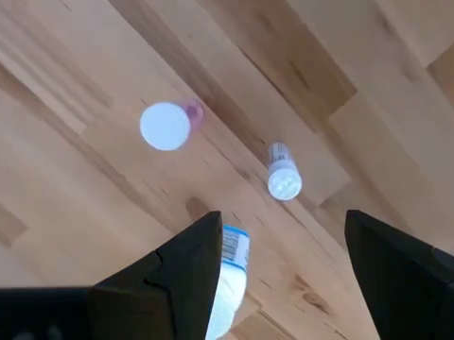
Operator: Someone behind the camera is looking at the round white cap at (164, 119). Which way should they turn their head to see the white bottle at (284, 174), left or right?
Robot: right
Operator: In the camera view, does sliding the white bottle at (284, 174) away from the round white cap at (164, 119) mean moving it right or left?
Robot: right
